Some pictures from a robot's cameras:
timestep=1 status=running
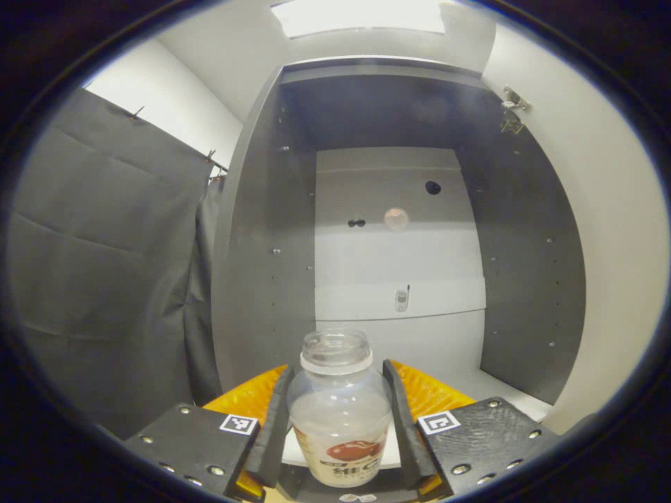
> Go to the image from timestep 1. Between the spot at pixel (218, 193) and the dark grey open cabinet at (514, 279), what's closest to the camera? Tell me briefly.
The dark grey open cabinet at (514, 279) is the nearer one.
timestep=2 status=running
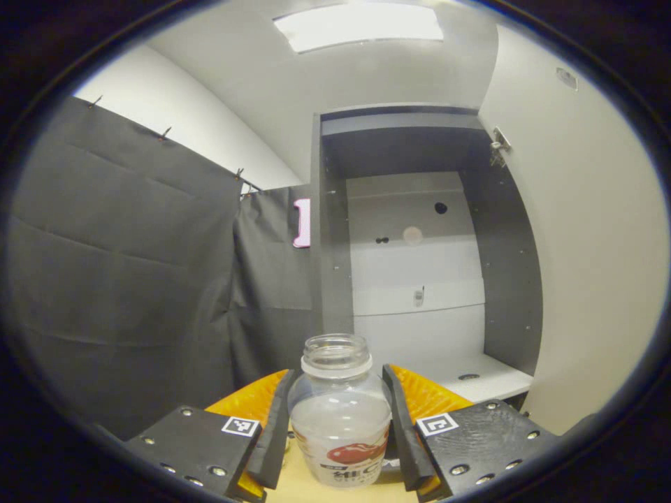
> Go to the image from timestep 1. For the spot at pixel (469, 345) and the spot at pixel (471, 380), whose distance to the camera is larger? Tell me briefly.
The spot at pixel (469, 345) is farther.
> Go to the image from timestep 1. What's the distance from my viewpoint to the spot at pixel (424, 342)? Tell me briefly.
About 39.1 centimetres.
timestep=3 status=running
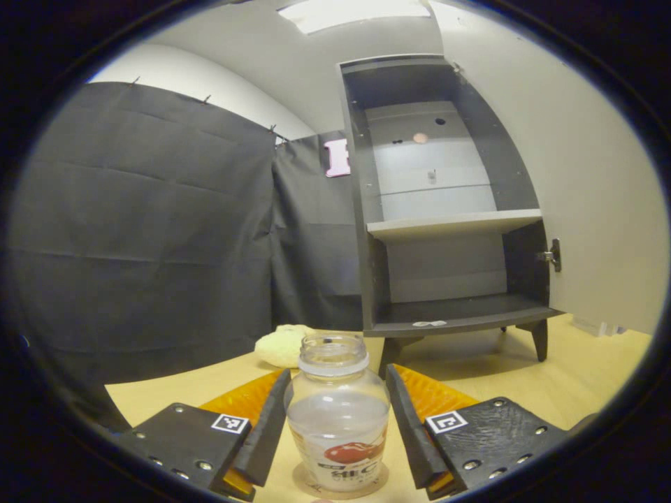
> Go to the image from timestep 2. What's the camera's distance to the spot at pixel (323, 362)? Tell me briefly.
It's roughly 10.3 centimetres from the lens.
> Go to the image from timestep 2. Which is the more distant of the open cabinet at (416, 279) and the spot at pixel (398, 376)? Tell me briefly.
Farther: the open cabinet at (416, 279)
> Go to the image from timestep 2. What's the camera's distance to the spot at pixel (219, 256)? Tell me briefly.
The camera is 104.4 centimetres from the spot at pixel (219, 256).
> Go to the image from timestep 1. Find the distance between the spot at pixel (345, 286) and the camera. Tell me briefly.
The depth is 43.9 centimetres.
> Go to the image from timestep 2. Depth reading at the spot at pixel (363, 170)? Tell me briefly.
Somewhere near 61.2 centimetres.
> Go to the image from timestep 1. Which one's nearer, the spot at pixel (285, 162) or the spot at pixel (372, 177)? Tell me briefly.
The spot at pixel (285, 162) is closest.
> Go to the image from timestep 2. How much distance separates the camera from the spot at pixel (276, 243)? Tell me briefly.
It's 114.5 centimetres away.
